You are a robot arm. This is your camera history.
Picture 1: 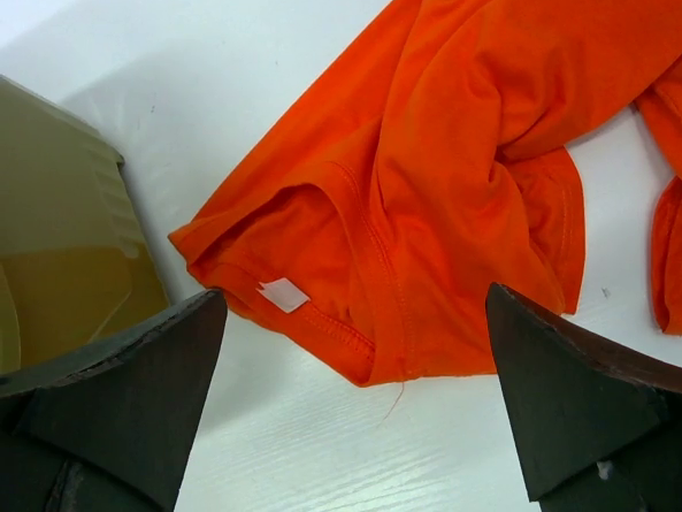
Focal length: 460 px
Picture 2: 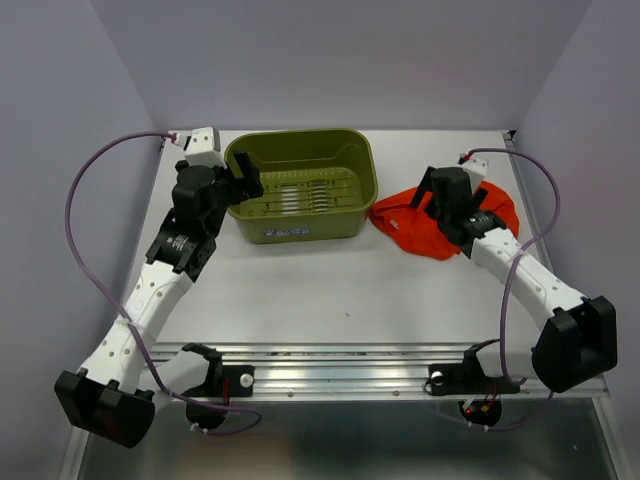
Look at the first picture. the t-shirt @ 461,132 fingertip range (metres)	0.154
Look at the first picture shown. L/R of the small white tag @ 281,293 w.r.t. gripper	left
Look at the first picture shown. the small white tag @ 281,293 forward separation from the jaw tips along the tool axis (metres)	0.088
